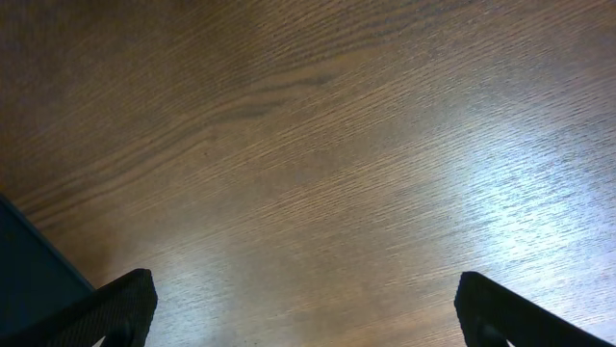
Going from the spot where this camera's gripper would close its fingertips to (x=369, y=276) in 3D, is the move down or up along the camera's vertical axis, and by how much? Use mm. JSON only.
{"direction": "down", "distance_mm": 57}

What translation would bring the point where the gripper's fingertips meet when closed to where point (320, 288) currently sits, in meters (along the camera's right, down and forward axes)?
(0.015, 0.072, 0.193)

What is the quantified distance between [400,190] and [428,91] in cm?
7.6

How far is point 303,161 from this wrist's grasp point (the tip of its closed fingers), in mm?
154

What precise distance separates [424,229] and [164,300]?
26.4 centimetres

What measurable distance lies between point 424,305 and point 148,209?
26.3 cm

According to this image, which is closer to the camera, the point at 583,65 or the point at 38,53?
the point at 583,65

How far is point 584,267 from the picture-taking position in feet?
0.816

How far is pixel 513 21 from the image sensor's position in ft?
0.625

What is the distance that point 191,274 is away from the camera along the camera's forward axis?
0.983 ft

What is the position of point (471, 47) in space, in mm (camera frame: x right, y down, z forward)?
(106, -80, 199)

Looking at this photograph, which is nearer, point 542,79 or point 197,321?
point 542,79

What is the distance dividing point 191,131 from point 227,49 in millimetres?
69

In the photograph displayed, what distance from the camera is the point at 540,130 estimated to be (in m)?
0.213

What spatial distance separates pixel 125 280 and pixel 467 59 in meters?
0.219

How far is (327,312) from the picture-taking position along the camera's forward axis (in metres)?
0.298

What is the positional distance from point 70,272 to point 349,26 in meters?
0.348

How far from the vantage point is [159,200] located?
0.271 m

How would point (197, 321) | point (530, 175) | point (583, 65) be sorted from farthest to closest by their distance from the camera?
point (197, 321) > point (530, 175) > point (583, 65)

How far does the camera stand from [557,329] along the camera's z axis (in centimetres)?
6.1

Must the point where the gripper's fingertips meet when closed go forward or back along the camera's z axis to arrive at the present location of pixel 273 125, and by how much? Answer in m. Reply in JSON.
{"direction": "forward", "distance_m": 0.139}

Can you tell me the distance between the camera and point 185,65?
22.4cm

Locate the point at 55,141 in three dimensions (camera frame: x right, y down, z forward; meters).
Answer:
(-0.211, -0.026, 0.261)

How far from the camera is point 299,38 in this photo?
20.9 cm

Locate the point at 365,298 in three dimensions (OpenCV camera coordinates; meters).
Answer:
(0.055, 0.116, 0.286)

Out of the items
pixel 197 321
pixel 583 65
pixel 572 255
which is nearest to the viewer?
pixel 583 65
